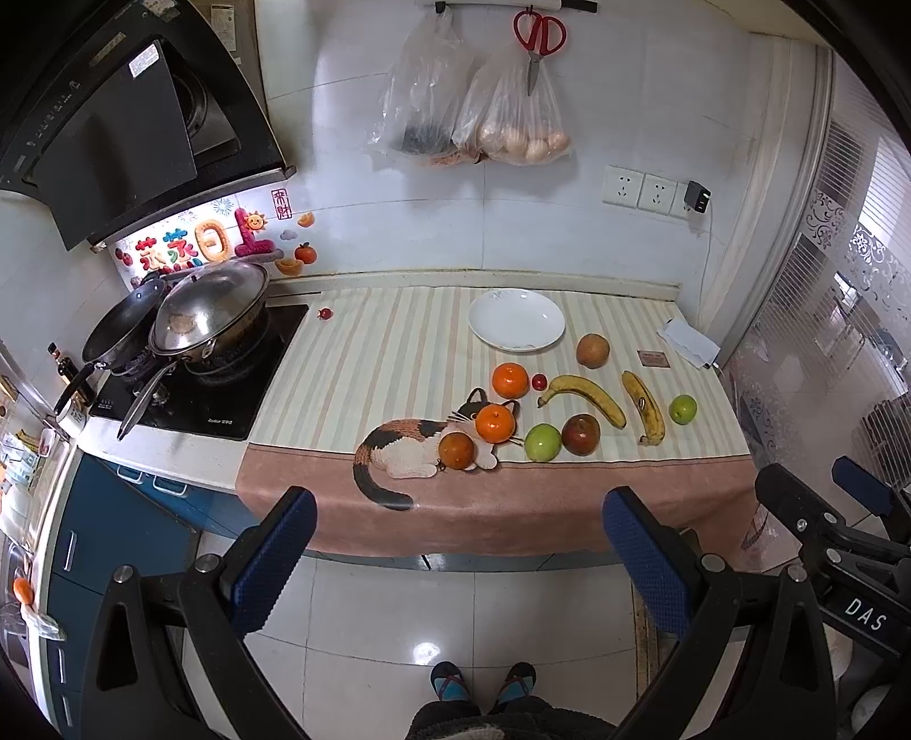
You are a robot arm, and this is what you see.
> If one were laid flat on top of the other, which could completely hide the other from above, the white plate at (513, 319) or the small green fruit at (542, 440)?
The white plate.
> Would someone be mistaken to describe the white plate at (513, 319) as smaller than the small green fruit at (542, 440)?
Yes.
